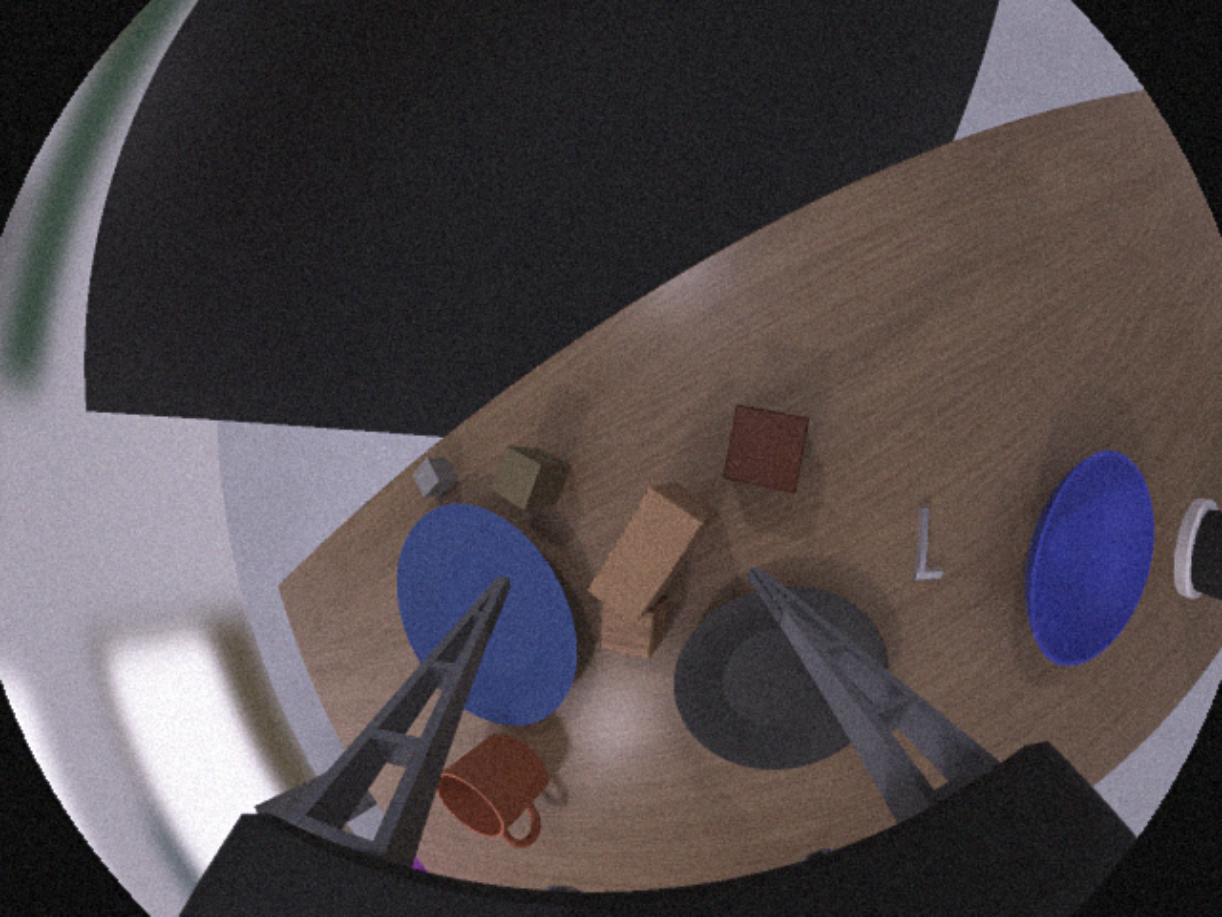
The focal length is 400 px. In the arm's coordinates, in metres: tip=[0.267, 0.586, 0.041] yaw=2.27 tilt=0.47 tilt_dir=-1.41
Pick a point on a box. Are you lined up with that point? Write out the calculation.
Box: pixel (652, 549)
Going straight down, the gripper lands at: (663, 556)
Offset right in the image: about -0.007 m
Offset up in the image: about 0.003 m
Image right, in the arm's axes = (cos(yaw), sin(yaw)) = (cos(2.27), sin(2.27)) = (-0.644, 0.765)
Image up, in the arm's axes = (-sin(yaw), cos(yaw)) = (-0.765, -0.644)
Move = offset right * image right + offset up * image up = -0.007 * (-0.644, 0.765) + 0.003 * (-0.765, -0.644) = (0.002, -0.007) m
Target = tip + move = (0.267, 0.586) + (0.002, -0.007) = (0.269, 0.579) m
Distance to move = sqrt(0.002^2 + (-0.007)^2) = 0.007 m
Lined up (within 0.02 m)? 0.007 < 0.02, so yes
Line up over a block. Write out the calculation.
Block: pixel (634, 635)
Going straight down, the gripper lands at: (663, 556)
Offset right in the image: about -0.027 m
Offset up in the image: about -0.060 m
Image right, in the arm's axes = (cos(yaw), sin(yaw)) = (cos(2.27), sin(2.27)) = (-0.644, 0.765)
Image up, in the arm's axes = (-sin(yaw), cos(yaw)) = (-0.765, -0.644)
Move = offset right * image right + offset up * image up = -0.027 * (-0.644, 0.765) + (-0.060) * (-0.765, -0.644) = (0.063, 0.018) m
Target = tip + move = (0.267, 0.586) + (0.063, 0.018) = (0.330, 0.604) m
Distance to move = sqrt(0.063^2 + 0.018^2) = 0.066 m
Lined up already (within 0.02 m)? 0.066 >= 0.02, so no
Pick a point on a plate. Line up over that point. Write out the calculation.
Plate: pixel (764, 682)
Going straight down, the gripper lands at: (663, 556)
Offset right in the image: about 0.056 m
Offset up in the image: about -0.104 m
Image right, in the arm's axes = (cos(yaw), sin(yaw)) = (cos(2.27), sin(2.27)) = (-0.644, 0.765)
Image up, in the arm's axes = (-sin(yaw), cos(yaw)) = (-0.765, -0.644)
Move = offset right * image right + offset up * image up = 0.056 * (-0.644, 0.765) + (-0.104) * (-0.765, -0.644) = (0.043, 0.110) m
Target = tip + move = (0.267, 0.586) + (0.043, 0.110) = (0.310, 0.696) m
Distance to move = sqrt(0.043^2 + 0.110^2) = 0.118 m
Lined up already (within 0.02 m)? 0.118 >= 0.02, so no
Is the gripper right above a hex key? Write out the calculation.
Hex key: pixel (923, 549)
Going straight down, the gripper lands at: (663, 556)
Offset right in the image: about 0.156 m
Offset up in the image: about -0.011 m
Image right, in the arm's axes = (cos(yaw), sin(yaw)) = (cos(2.27), sin(2.27)) = (-0.644, 0.765)
Image up, in the arm's axes = (-sin(yaw), cos(yaw)) = (-0.765, -0.644)
Move = offset right * image right + offset up * image up = 0.156 * (-0.644, 0.765) + (-0.011) * (-0.765, -0.644) = (-0.092, 0.126) m
Target = tip + move = (0.267, 0.586) + (-0.092, 0.126) = (0.175, 0.712) m
Distance to move = sqrt((-0.092)^2 + 0.126^2) = 0.156 m
Lined up (within 0.02 m)? 0.156 >= 0.02, so no
